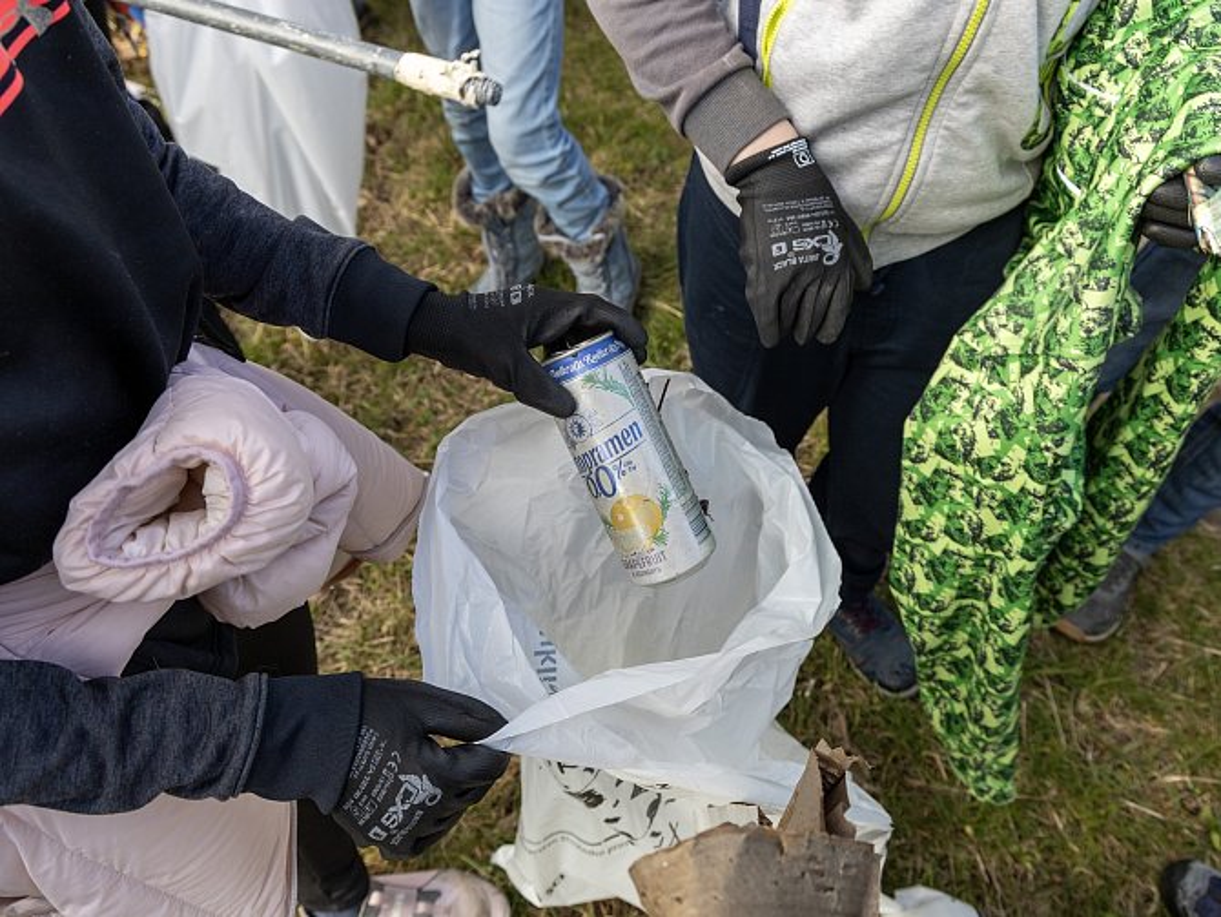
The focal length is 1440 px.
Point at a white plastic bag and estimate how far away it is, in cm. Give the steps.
Position in the image: (624, 633)
Edges: (547, 418), (631, 899)
Size in the image = √((631 − 547)² + (899 − 418)²) = 488 px
Actual size ≈ 35.3 cm
Depth = focal length × actual size / size in the image = 1440 × 35.3 / 488 = 104.2 cm
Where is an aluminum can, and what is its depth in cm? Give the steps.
Position in the image: (631, 463)
Edges: (582, 343), (677, 578)
Size in the image = √((677 − 582)² + (578 − 343)²) = 253 px
Actual size ≈ 16.6 cm
Depth = focal length × actual size / size in the image = 1440 × 16.6 / 253 = 94.5 cm
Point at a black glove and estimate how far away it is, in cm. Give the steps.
Position in the image: (514, 336)
Edges: (407, 334), (647, 338)
Size in the image = √((647 − 407)² + (338 − 334)²) = 240 px
Actual size ≈ 16.3 cm
Depth = focal length × actual size / size in the image = 1440 × 16.3 / 240 = 97.8 cm
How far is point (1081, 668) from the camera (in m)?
1.425
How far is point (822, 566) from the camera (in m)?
0.995
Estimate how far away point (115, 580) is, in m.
0.784
